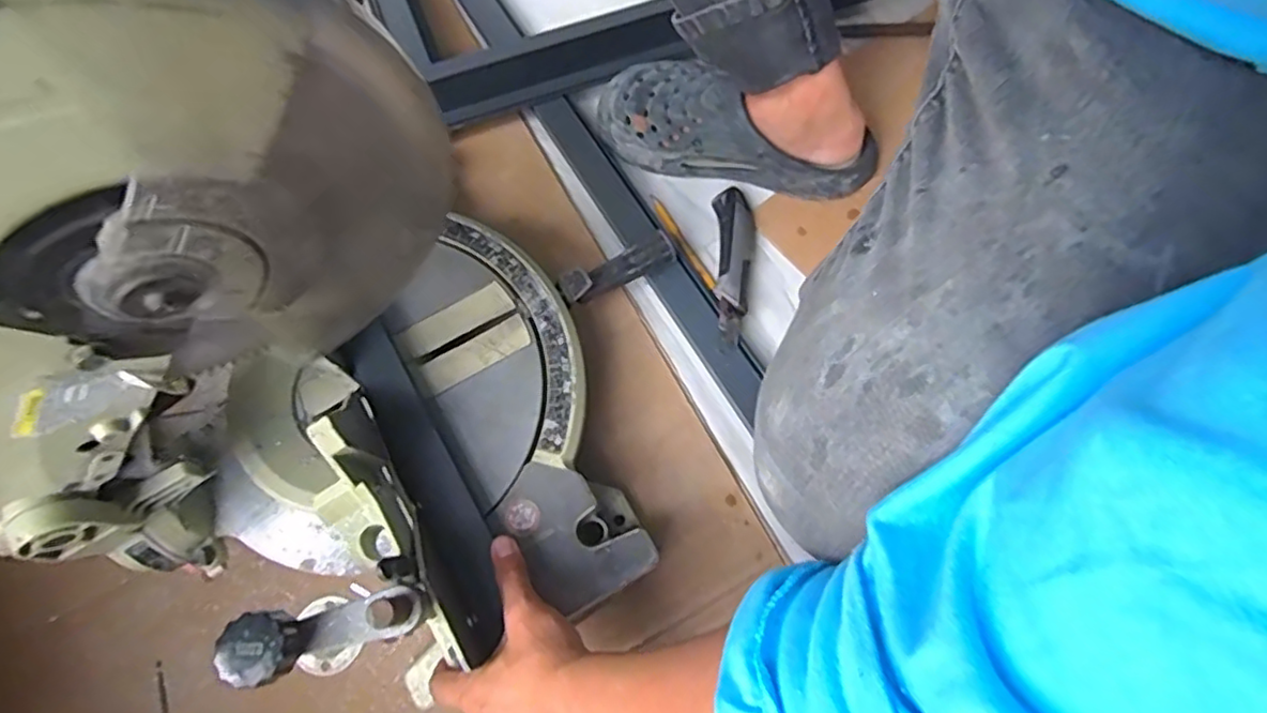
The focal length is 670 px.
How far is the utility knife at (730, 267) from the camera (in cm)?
63.6
